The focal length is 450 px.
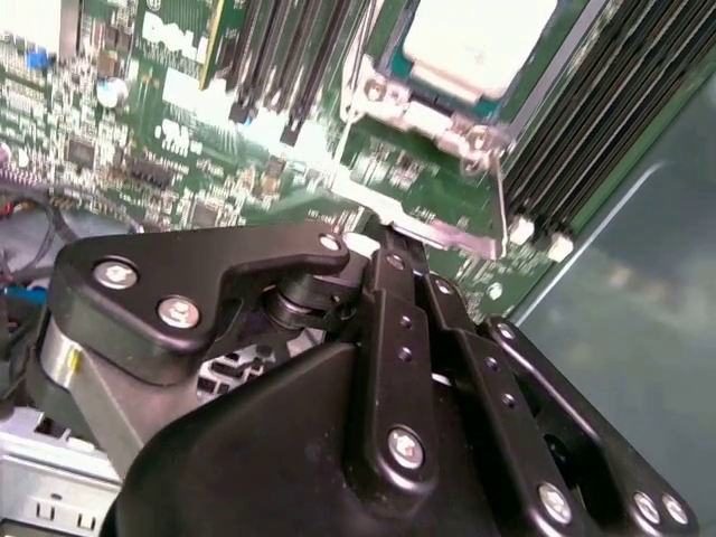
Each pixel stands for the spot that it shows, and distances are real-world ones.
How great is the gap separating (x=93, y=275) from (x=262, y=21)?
0.129m

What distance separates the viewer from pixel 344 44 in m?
0.165

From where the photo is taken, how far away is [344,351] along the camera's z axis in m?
0.087

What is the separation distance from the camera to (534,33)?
6.11 inches

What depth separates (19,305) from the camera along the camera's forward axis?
181 millimetres

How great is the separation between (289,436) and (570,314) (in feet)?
0.549

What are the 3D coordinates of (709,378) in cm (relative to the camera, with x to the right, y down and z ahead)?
(18.6, 5.9, 23.0)

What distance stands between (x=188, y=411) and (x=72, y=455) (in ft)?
0.536

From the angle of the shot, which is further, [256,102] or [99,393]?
[256,102]

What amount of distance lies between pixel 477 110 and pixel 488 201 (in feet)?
0.143

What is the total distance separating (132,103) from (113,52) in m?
0.020

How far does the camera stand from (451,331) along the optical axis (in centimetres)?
10.3

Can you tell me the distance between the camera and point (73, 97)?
0.595ft

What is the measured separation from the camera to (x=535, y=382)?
105 mm

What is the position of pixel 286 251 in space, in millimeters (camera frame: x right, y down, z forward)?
(-16, -3, 102)

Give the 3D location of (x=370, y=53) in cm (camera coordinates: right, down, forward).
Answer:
(0.6, -8.0, 16.6)

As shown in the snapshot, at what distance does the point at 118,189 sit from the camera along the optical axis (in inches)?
8.03

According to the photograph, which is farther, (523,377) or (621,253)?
(621,253)

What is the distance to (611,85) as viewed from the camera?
0.553 ft

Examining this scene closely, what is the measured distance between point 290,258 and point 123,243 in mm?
35

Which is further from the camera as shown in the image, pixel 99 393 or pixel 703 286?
pixel 703 286

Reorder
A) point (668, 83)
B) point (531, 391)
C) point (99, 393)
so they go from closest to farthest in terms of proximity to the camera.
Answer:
point (99, 393) → point (531, 391) → point (668, 83)

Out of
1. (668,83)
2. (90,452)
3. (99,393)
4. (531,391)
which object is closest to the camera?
(99,393)
